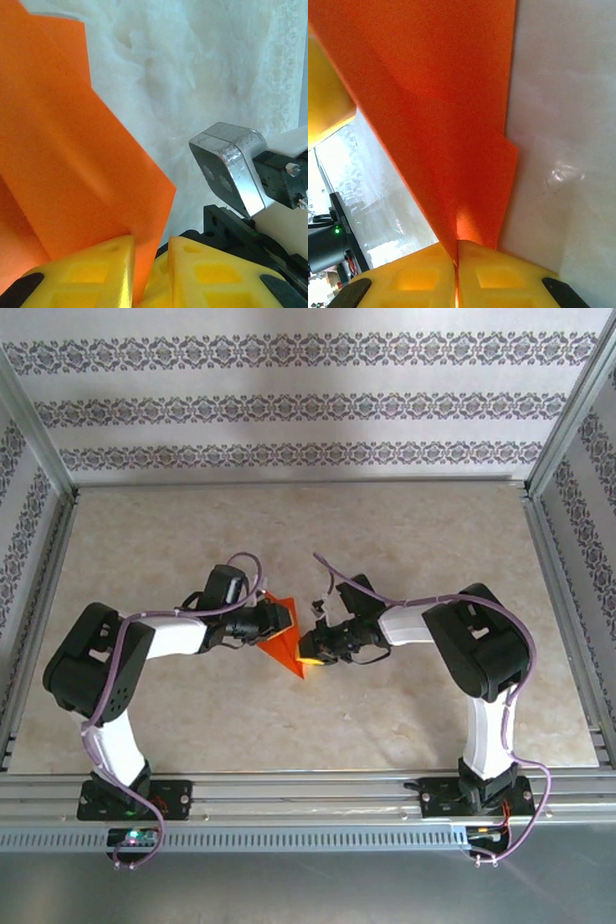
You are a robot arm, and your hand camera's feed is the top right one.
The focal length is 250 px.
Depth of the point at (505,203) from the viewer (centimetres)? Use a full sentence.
The distance between the lens and the point at (505,203) is 7.4 centimetres.
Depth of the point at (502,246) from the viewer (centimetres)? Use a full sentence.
The distance between the lens and the point at (502,246) is 8.2 centimetres.
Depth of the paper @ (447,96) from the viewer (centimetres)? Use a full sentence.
The distance between the lens and the paper @ (447,96) is 7.4 centimetres.
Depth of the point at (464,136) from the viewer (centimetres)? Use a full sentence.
The distance between the lens and the point at (464,136) is 7.5 centimetres.
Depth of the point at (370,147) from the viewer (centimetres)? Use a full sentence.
The distance between the lens and the point at (370,147) is 18.7 centimetres.
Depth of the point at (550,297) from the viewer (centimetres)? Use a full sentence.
The distance between the lens and the point at (550,297) is 5.6 centimetres.
